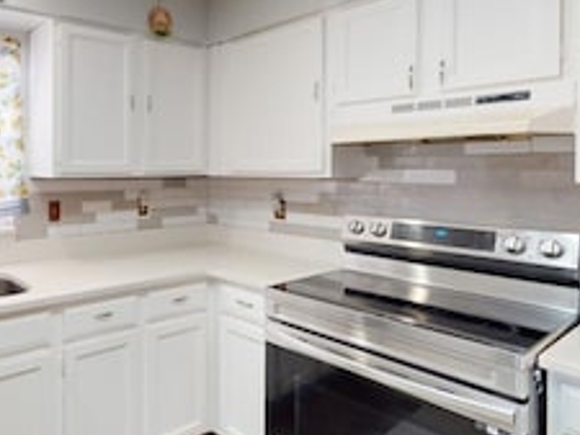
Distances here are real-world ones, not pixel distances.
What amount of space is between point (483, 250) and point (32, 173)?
192 cm

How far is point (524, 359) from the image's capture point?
1.70 meters

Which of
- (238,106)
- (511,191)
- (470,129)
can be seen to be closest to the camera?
(470,129)

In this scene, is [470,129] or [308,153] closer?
[470,129]

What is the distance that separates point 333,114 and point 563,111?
0.82 m

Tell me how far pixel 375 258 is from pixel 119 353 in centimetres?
118

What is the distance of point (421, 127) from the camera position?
6.92ft

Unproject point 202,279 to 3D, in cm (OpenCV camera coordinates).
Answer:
(-46, 30, 245)

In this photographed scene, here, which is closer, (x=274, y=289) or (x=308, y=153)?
(x=274, y=289)

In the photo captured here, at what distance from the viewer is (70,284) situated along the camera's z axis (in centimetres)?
196

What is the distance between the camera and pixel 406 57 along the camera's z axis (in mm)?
2265

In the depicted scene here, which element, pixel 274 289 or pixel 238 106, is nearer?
pixel 274 289

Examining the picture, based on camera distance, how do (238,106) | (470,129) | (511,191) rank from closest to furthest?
(470,129), (511,191), (238,106)

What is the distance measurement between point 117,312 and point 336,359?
85 cm

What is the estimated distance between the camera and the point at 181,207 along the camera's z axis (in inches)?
123

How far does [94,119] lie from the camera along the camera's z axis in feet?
7.48

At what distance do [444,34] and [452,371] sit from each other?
4.01 ft

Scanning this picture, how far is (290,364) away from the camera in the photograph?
84.1 inches

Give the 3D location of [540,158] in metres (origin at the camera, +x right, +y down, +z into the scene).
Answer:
(0.82, -0.24, 2.31)

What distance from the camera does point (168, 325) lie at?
2.27 m

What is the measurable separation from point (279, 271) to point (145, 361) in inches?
31.2

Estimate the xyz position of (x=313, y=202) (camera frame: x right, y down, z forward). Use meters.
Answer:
(0.05, -0.10, 2.89)

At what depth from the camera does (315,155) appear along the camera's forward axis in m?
2.53
